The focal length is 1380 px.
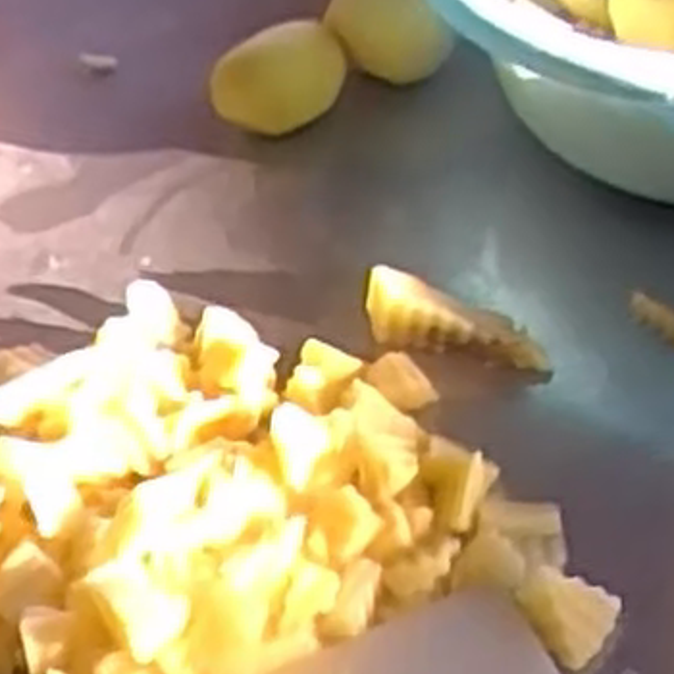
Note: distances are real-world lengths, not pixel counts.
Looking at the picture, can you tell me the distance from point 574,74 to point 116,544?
0.228 m

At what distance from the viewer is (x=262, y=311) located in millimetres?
565

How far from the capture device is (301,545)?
449 millimetres

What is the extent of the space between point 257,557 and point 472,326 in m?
0.129

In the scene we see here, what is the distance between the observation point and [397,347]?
1.764 feet

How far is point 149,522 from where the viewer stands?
1.485 feet

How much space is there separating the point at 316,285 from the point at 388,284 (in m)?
0.051

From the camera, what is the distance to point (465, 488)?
0.464m

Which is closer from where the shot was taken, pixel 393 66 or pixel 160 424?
pixel 160 424

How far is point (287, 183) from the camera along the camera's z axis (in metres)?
0.631

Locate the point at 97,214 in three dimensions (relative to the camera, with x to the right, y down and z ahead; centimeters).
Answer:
(-10.5, -5.4, 62.3)

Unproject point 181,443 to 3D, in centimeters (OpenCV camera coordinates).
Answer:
(-5.3, 3.7, 48.6)

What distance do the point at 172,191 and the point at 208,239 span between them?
0.042 metres

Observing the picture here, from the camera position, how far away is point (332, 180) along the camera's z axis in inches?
25.06

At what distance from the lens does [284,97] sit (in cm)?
64.0

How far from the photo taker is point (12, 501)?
18.68 inches

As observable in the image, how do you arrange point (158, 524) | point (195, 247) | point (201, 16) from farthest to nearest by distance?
1. point (201, 16)
2. point (195, 247)
3. point (158, 524)

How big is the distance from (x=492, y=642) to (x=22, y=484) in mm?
167

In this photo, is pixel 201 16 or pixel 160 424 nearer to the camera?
pixel 160 424

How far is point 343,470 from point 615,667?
0.382 ft

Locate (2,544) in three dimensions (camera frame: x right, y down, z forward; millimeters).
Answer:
(-110, 69, 471)

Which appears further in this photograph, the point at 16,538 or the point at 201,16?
the point at 201,16

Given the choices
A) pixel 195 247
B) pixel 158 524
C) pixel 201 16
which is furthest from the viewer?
pixel 201 16
